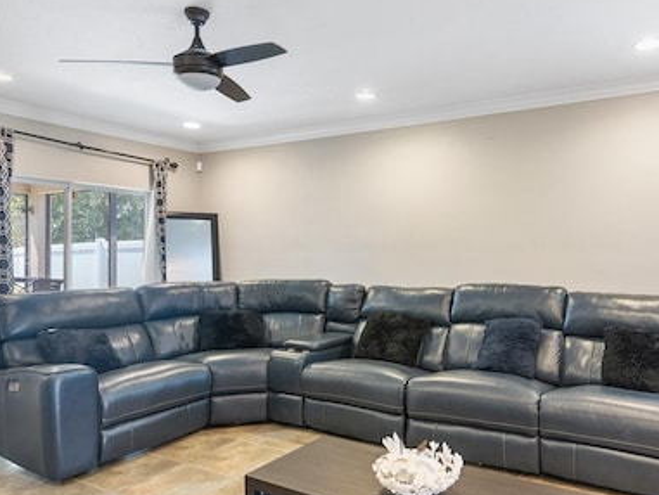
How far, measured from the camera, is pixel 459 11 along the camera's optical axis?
292cm

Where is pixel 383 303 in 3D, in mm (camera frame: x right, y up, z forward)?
(489, -492, 4438)

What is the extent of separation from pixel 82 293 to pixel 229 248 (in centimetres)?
259

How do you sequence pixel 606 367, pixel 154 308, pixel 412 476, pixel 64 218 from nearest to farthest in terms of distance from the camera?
pixel 412 476, pixel 606 367, pixel 154 308, pixel 64 218

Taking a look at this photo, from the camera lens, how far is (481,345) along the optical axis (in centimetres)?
369

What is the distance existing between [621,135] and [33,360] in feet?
15.7

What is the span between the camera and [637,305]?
3278 mm

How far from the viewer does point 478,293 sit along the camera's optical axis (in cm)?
396

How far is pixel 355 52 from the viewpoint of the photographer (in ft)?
11.9

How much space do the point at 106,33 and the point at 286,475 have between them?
9.45 ft

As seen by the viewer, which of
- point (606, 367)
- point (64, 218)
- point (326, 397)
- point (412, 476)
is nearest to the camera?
point (412, 476)

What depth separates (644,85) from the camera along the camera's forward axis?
152 inches

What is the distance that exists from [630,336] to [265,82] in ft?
11.1

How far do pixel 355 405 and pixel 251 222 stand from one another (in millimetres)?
3338

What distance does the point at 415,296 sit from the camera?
4.28 meters

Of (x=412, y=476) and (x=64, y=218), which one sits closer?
(x=412, y=476)

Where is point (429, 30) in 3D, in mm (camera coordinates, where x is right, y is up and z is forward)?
(653, 1388, 3204)

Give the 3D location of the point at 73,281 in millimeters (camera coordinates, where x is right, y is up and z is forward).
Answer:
(-2657, -355, 5687)

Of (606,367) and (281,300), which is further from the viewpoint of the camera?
(281,300)

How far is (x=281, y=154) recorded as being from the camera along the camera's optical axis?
244 inches

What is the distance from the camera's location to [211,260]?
6693mm

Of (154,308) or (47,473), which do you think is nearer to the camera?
(47,473)

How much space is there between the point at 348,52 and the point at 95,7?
61.6 inches
